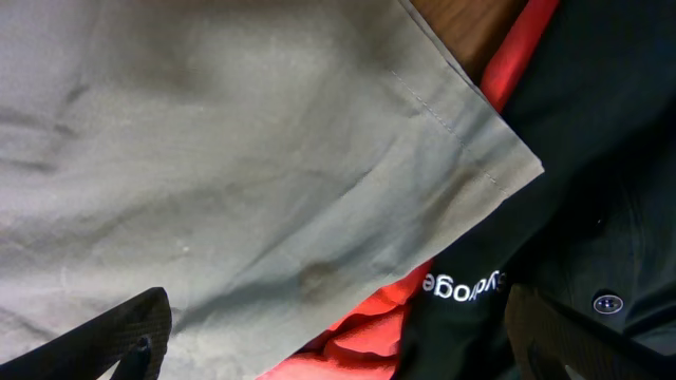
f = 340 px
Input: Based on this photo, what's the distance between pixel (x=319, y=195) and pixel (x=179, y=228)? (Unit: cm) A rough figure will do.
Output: Around 8 centimeters.
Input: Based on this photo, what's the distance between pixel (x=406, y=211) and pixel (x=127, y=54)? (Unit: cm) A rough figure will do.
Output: Around 15 centimeters.
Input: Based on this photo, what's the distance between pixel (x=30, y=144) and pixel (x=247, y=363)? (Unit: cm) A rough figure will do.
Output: Around 18 centimeters.
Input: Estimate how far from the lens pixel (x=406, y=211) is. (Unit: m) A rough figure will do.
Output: I'd say 0.17 meters.
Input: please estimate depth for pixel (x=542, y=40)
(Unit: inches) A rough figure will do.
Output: The camera is 5 inches from pixel (x=542, y=40).
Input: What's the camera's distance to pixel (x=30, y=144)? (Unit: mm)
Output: About 174 millimeters from the camera.
